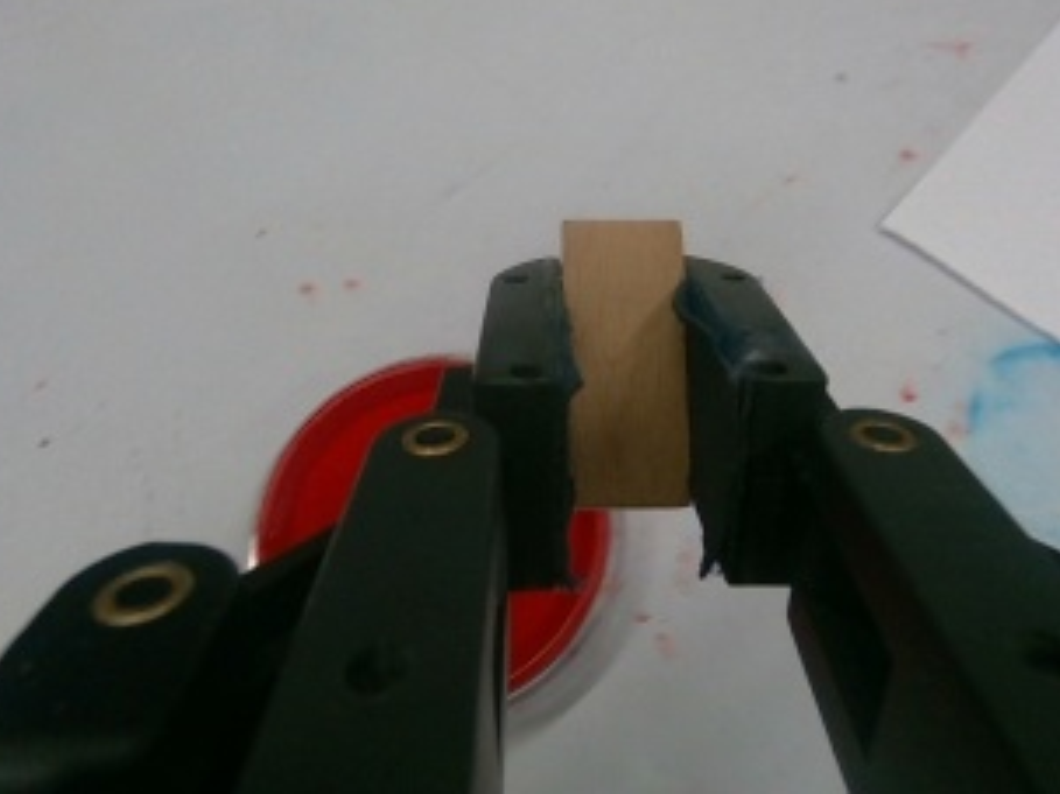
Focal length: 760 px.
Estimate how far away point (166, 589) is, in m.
0.062
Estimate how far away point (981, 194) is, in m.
0.204
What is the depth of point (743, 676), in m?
0.160
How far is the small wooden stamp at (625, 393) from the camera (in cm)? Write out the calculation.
True size ≈ 4.1 cm
Edges: (621, 220), (629, 503)
Size in the image = √((629 − 621)² + (503 − 220)²) = 283 px
Distance from the camera = focal length × true size / size in the image = 760 × 4.1 / 283 = 11.0 cm
